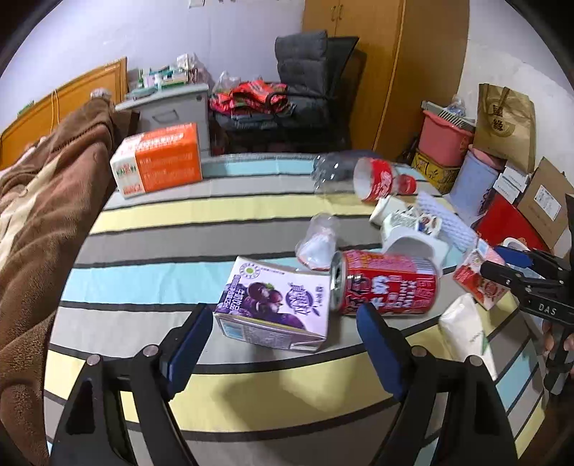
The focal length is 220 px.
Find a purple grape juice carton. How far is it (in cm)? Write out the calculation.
Pixel: (269, 304)
Edges: (221, 295), (328, 316)
Size in pixels = sqrt((328 - 221)^2 + (316 - 295)^2) = 109 px
Physical size ≈ 6.9 cm
Depth = focal length * physical size / size in pixels = 220 * 6.9 / 109 = 13.9 cm
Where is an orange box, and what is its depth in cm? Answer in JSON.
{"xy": [158, 159], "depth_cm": 23.6}
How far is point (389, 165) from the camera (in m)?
0.254
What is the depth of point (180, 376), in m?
0.066
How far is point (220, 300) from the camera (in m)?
0.132
